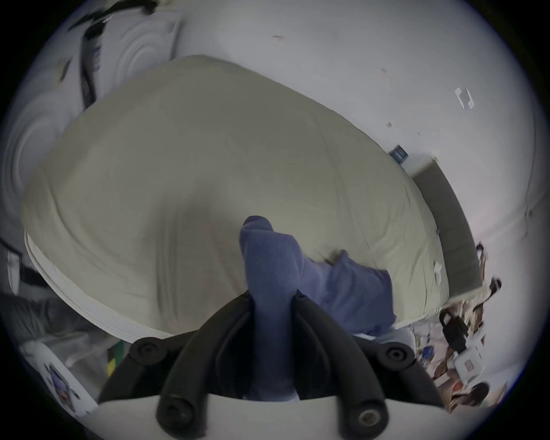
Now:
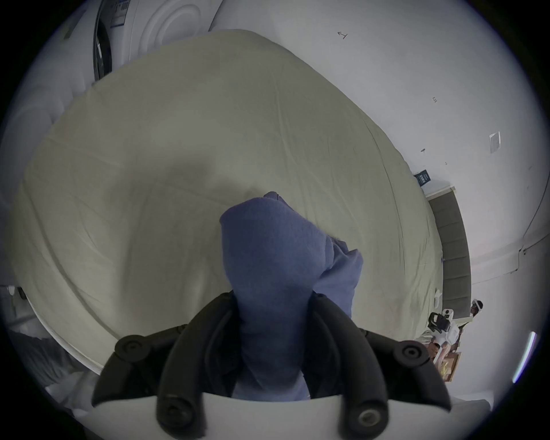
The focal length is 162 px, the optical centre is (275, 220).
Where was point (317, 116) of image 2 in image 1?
[227, 103]
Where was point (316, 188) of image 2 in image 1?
[200, 142]
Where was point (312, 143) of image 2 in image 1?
[210, 118]
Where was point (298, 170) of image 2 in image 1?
[187, 134]
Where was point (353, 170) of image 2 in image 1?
[254, 130]
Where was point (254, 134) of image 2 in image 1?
[162, 122]
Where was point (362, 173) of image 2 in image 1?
[271, 133]
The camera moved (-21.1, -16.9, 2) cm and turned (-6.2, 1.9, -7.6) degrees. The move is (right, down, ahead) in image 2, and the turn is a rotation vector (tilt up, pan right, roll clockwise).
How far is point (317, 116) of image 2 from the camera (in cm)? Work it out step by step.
In image 1: (227, 103)
Lens distortion: too large to triangulate
Depth by eye ≈ 33.6 cm
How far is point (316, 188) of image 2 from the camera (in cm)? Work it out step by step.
In image 1: (200, 142)
Lens distortion: too large to triangulate
Depth by eye ≈ 25.3 cm
